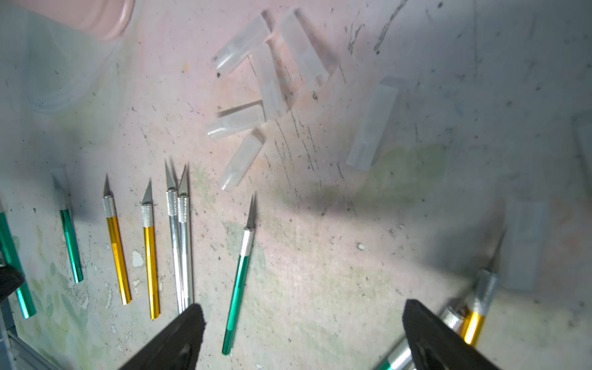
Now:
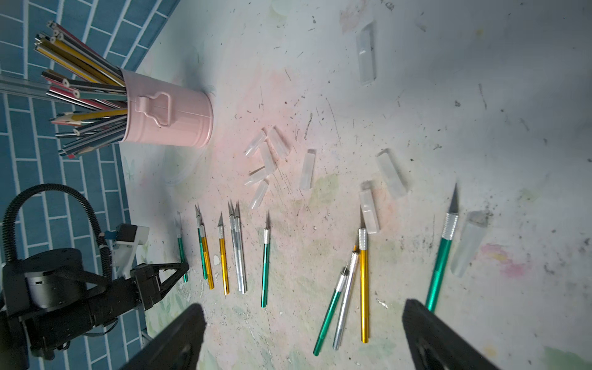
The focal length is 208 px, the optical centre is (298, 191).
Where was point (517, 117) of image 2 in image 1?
out of view
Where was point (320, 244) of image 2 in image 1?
[365, 278]
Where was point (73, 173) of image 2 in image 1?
out of view
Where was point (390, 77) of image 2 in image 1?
out of view
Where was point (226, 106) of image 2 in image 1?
out of view
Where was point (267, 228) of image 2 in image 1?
[250, 227]
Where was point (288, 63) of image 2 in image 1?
out of view
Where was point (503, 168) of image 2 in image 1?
out of view
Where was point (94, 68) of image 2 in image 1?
out of view
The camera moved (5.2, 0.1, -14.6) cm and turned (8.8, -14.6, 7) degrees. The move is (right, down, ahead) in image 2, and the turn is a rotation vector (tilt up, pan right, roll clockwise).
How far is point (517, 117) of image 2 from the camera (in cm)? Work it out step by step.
Match in image 1: out of view, so can't triangulate
Depth by eye: about 14.5 cm
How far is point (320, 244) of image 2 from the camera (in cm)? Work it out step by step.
Match in image 1: (365, 278)
Lens distortion: small, but non-square pixels can throw off triangulation
Depth by eye: about 25.1 cm
